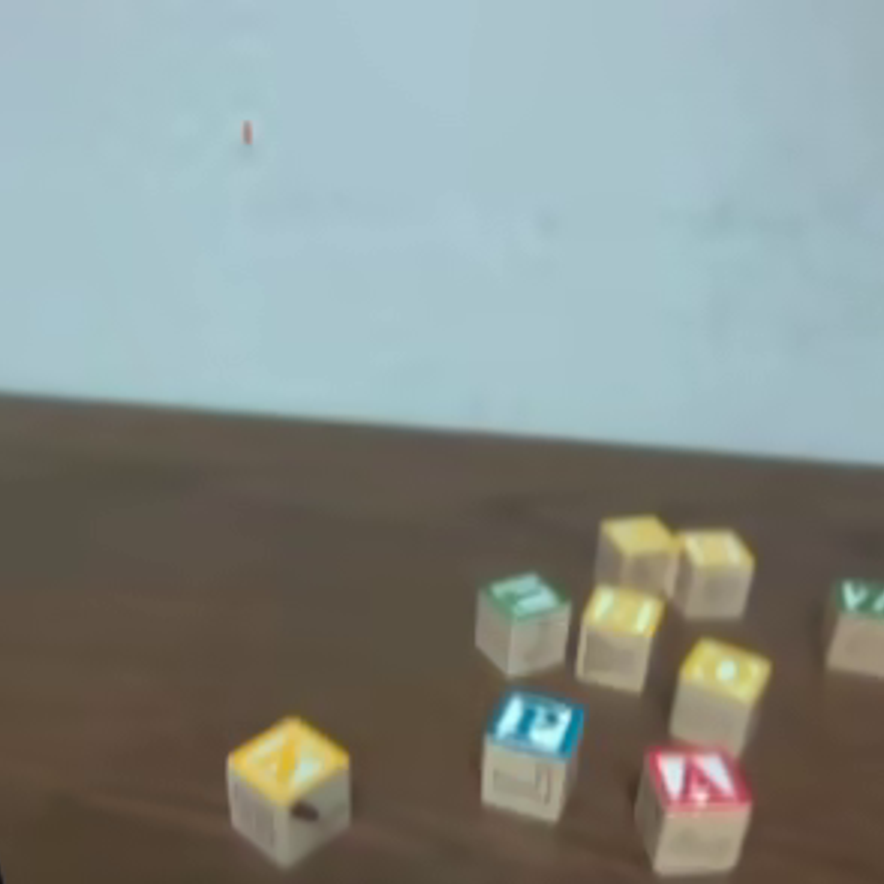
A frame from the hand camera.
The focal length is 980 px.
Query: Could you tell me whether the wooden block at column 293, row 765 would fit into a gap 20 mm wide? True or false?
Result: false
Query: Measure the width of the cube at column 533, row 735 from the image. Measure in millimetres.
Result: 30 mm
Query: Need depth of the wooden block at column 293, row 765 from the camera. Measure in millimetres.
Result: 321 mm
